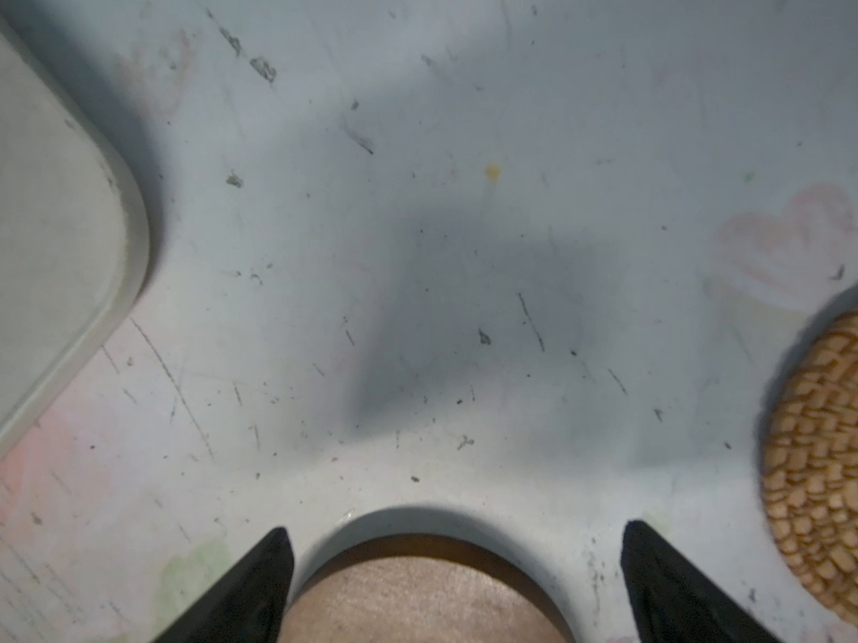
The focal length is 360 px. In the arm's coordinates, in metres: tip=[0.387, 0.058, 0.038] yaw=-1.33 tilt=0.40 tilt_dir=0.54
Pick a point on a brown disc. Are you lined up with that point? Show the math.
Brown disc: pixel (407, 588)
Going straight down, the gripper lands at: (458, 494)
Gap right in the image ≈ -0.015 m
Gap up in the image ≈ -0.025 m
Image right, in the arm's axes = (cos(yaw), sin(yaw)) = (cos(-1.33), sin(-1.33)) = (0.238, -0.971)
Image up, in the arm's axes = (-sin(yaw), cos(yaw)) = (0.971, 0.238)
Move = gap right × image right + gap up × image up = -0.015 × (0.238, -0.971) + (-0.025) × (0.971, 0.238) = (-0.028, 0.009) m
Goal = tip + move = (0.387, 0.058) + (-0.028, 0.009) = (0.359, 0.067) m
Distance to move = √((-0.028)² + 0.009²) = 0.029 m
Lined up (within 0.02 m)? 0.029 ≥ 0.02, so no
